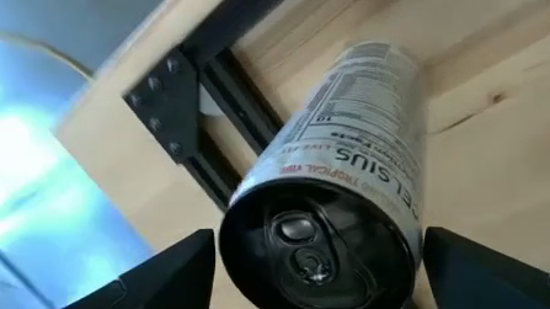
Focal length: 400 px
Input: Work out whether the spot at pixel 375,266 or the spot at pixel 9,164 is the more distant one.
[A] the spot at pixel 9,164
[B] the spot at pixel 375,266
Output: [A]
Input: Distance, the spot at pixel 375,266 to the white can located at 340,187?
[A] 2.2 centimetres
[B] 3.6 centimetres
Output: [A]
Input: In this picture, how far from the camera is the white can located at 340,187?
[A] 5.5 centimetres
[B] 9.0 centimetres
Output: [B]
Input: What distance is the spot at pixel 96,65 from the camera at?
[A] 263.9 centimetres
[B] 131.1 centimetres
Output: [B]
